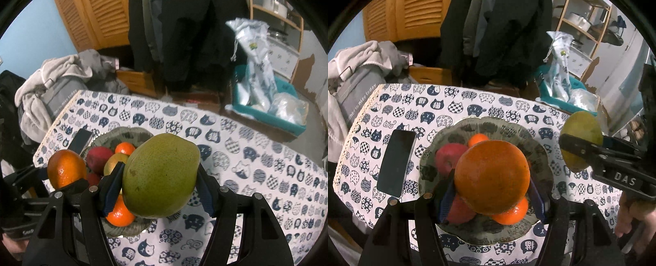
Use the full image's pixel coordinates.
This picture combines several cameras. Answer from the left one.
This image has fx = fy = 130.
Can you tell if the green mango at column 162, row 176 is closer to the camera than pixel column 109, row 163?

Yes

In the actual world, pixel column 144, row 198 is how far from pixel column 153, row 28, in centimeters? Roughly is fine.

52 cm

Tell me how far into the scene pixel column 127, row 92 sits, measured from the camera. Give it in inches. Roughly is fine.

36 in

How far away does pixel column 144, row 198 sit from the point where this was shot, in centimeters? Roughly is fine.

7 cm

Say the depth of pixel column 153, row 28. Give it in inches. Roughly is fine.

14 in

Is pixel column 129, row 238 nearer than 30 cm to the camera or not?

Yes

